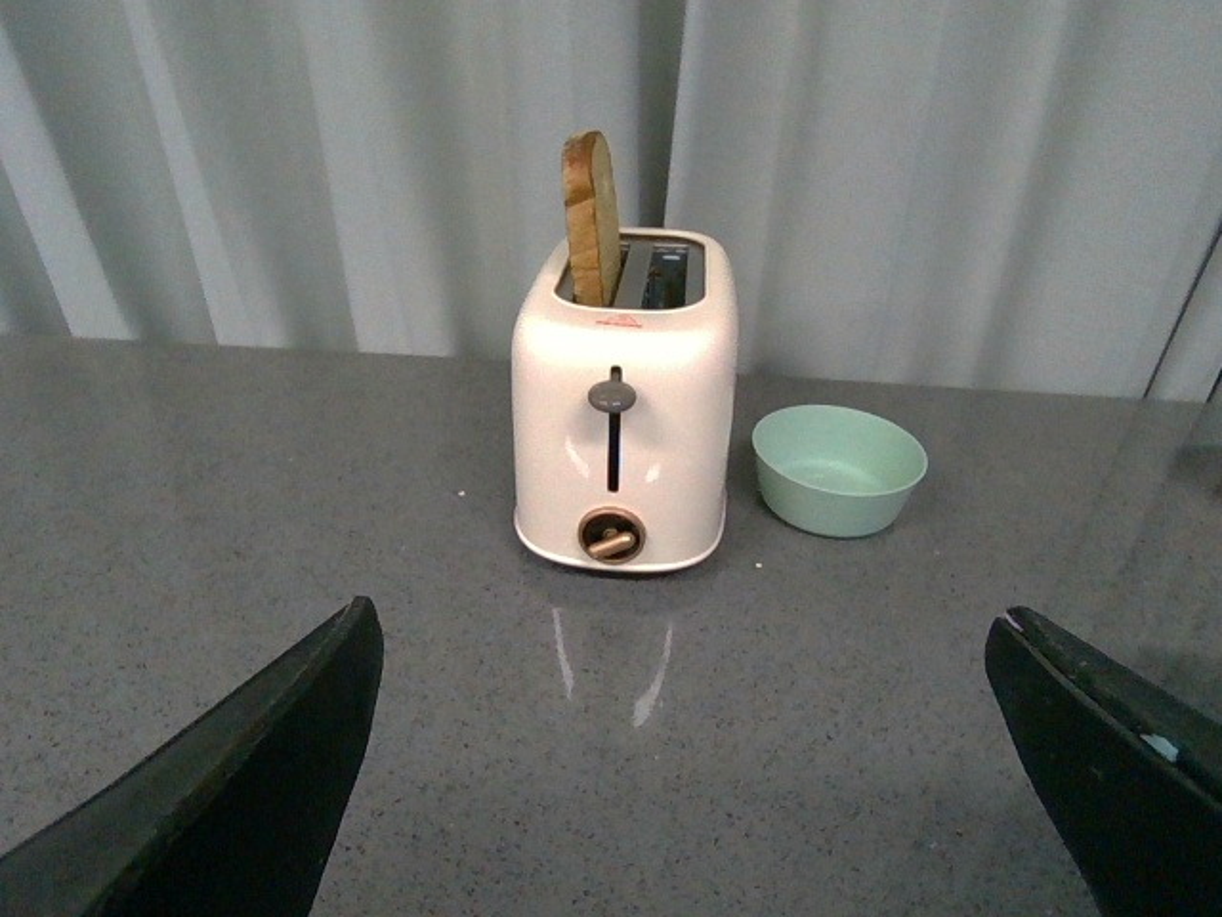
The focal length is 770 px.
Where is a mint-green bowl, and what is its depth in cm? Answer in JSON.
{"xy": [842, 469], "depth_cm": 58.1}
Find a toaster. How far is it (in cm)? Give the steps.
Location: (621, 383)
Opposite edges: (512, 401), (732, 401)
Apparent span = 732 − 512 = 220 px
Physical span ≈ 12.2 cm
Depth = focal length × physical span ÷ apparent span = 770 × 12.2 ÷ 220 = 42.7 cm
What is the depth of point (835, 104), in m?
0.605
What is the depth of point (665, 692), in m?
0.402
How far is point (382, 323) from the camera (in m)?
0.743
